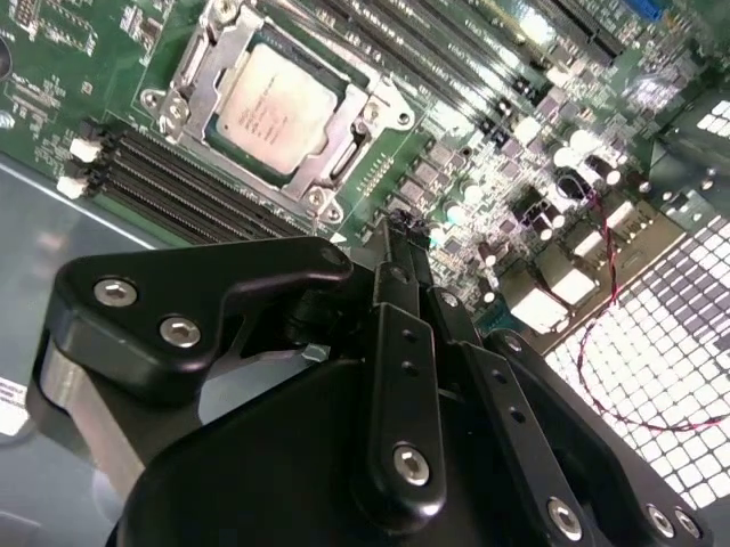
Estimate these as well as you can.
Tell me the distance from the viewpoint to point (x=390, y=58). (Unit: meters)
0.183

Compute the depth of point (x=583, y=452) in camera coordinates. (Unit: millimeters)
94

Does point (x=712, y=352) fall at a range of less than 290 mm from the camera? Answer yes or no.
Yes

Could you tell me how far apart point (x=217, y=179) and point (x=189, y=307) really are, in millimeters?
150

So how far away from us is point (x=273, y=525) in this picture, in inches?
2.2

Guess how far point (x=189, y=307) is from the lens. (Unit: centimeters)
7.6

